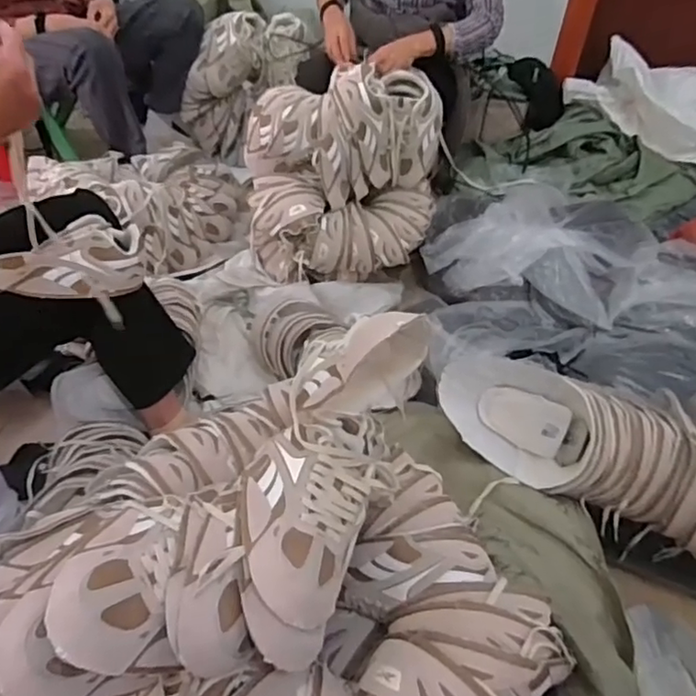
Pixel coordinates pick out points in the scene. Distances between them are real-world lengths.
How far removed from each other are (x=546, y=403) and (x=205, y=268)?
92.1 centimetres

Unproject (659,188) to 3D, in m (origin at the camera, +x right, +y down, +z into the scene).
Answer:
(0.854, -0.437, 1.599)

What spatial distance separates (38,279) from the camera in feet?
2.74

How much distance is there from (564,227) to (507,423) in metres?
0.61

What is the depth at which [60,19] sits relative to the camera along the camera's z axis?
146.1 cm

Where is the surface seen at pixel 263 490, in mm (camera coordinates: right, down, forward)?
(-86, 145, 580)

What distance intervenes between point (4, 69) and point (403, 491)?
60.0 cm

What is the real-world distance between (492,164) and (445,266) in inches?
21.87

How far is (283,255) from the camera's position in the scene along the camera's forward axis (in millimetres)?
1312

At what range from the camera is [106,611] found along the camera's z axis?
47.2cm

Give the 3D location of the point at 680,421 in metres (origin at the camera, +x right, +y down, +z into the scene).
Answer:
(0.487, 0.108, 0.847)

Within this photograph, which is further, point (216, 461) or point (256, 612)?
point (216, 461)

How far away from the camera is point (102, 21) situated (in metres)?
1.54

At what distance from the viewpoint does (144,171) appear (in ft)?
4.91

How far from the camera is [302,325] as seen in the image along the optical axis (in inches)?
44.84

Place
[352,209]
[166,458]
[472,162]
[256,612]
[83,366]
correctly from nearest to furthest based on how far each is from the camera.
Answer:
[256,612] → [166,458] → [83,366] → [352,209] → [472,162]

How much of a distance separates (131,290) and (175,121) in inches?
42.50

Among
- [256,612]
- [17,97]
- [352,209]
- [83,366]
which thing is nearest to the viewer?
[256,612]

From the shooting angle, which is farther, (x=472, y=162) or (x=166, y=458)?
(x=472, y=162)

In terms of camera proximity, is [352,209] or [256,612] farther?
[352,209]

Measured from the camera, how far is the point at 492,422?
0.88 meters

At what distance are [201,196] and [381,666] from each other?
121.4 centimetres

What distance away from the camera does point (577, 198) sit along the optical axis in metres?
1.50
